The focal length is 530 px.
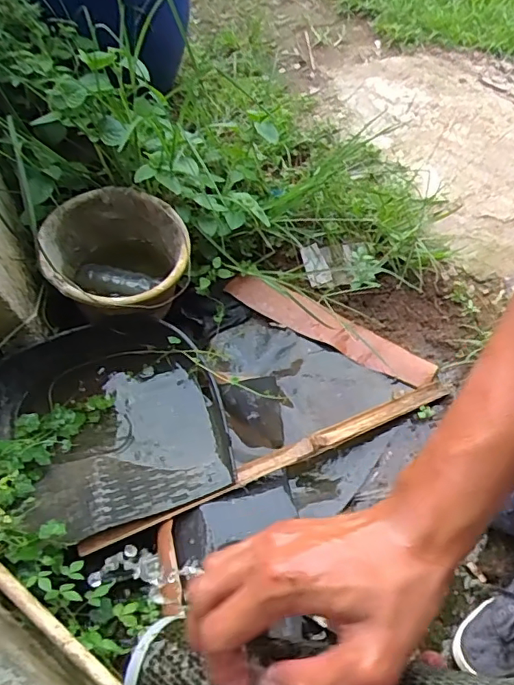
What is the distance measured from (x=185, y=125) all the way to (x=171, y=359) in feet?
2.371

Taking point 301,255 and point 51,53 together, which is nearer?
point 51,53

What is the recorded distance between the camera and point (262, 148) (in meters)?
1.342

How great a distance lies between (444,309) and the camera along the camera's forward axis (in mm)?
1179

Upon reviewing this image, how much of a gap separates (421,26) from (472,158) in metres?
0.620

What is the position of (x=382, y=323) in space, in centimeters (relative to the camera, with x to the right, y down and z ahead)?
(27.5, -4.1, 116.5)

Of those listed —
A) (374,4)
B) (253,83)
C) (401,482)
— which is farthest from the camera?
(374,4)

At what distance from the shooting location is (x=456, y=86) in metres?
1.580

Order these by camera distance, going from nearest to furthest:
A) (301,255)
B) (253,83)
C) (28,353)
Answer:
(28,353)
(301,255)
(253,83)

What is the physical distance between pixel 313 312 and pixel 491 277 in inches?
16.77

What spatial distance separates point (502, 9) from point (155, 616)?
193.8 cm

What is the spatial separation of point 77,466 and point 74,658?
31.4 centimetres

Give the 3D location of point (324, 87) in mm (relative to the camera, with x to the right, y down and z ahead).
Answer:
(205, -776, 1611)

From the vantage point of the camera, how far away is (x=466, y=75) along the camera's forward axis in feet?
5.272

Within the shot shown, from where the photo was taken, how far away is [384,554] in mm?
260

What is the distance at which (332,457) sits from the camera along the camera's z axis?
1.012 meters

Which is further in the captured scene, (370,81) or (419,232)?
(370,81)

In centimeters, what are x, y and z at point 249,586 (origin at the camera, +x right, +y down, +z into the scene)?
(-0.4, 12.0, 25.9)

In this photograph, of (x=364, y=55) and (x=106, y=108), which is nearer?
(x=106, y=108)

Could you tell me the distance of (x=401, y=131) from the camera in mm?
1458

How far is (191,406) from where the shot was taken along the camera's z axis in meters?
0.987

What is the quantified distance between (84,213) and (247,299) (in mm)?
380

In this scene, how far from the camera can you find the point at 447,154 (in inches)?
55.42
